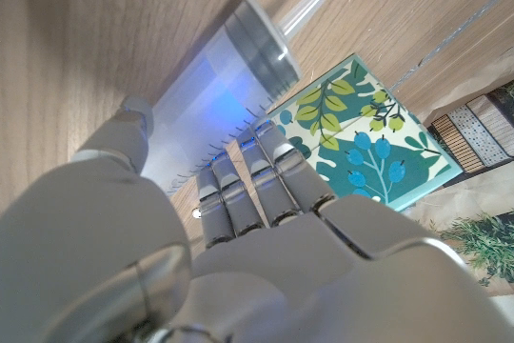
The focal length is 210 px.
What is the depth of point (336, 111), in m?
0.19
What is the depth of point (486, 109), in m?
0.41
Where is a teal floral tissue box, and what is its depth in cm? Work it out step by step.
Pixel: (368, 147)
Endpoints: (312, 84), (415, 200)
Span in pixels = √((415 − 312)² + (200 − 84)²) = 155 px
Physical span ≈ 12.5 cm
Depth = focal length × physical span / span in pixels = 210 × 12.5 / 155 = 16.9 cm
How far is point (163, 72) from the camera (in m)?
0.13
